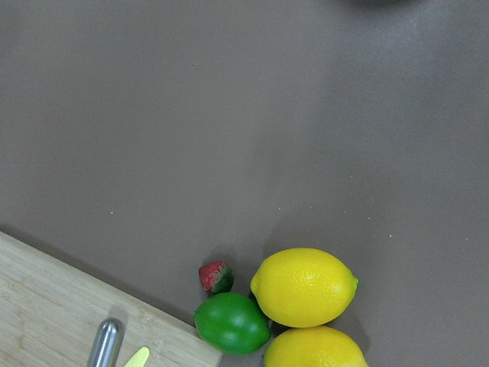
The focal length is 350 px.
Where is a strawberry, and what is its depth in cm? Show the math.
Pixel: (216, 275)
Edge pixels: (199, 277), (233, 277)
Size in the image = 233 − 199 = 34 px
Physical size ≈ 3.3 cm
Distance from the camera = focal length × physical size ÷ size in the image = 350 × 3.3 ÷ 34 = 34.0 cm
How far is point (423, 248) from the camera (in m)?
0.323
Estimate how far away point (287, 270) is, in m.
0.294
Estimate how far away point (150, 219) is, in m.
0.390
